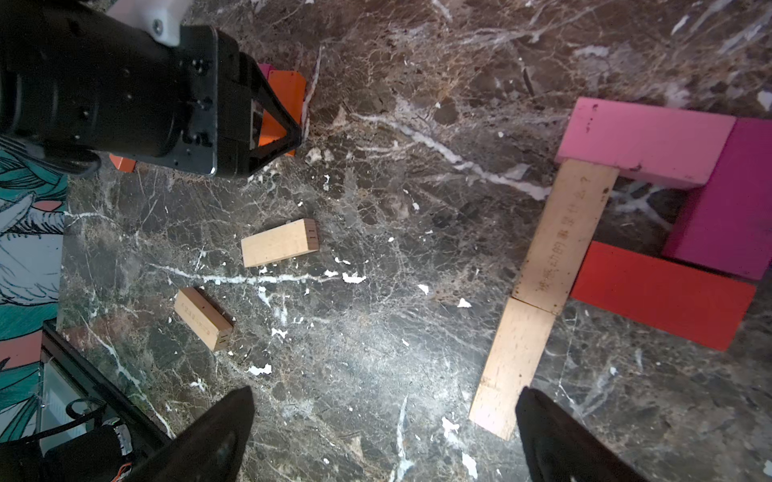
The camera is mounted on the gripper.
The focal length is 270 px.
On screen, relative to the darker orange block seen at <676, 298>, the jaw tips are lower.
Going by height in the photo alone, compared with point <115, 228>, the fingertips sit lower.
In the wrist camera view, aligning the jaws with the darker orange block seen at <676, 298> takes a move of 5.3 inches right and 0.5 inches up.
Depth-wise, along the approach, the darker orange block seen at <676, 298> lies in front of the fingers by 1.6 inches.
